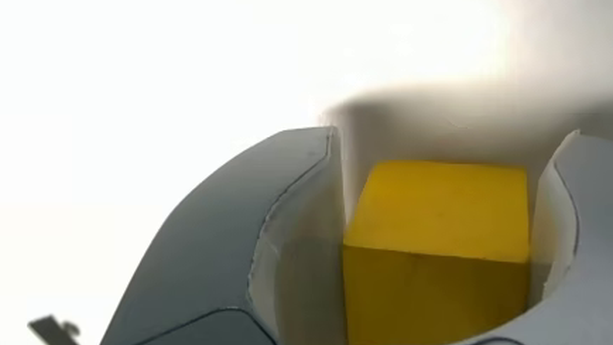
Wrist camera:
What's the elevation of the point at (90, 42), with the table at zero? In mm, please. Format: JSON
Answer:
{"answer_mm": 0}
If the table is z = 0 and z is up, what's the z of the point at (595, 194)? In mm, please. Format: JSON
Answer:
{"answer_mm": 61}
